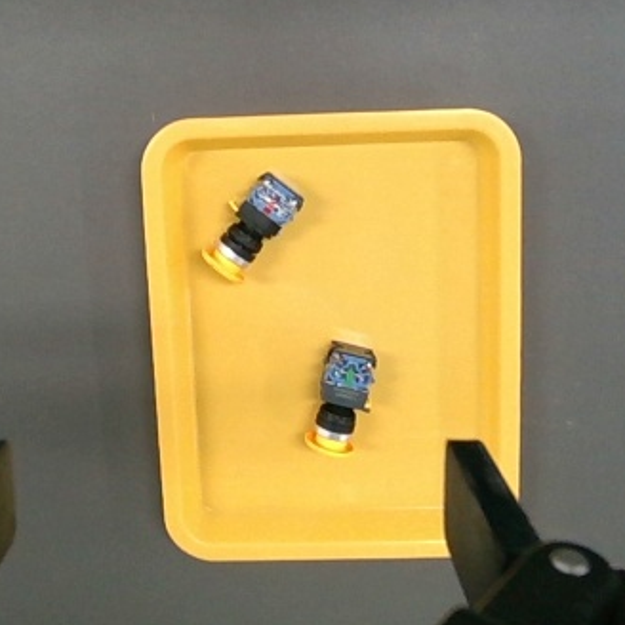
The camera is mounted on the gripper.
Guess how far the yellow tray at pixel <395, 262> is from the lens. 548 millimeters
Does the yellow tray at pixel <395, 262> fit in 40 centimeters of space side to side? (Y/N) Y
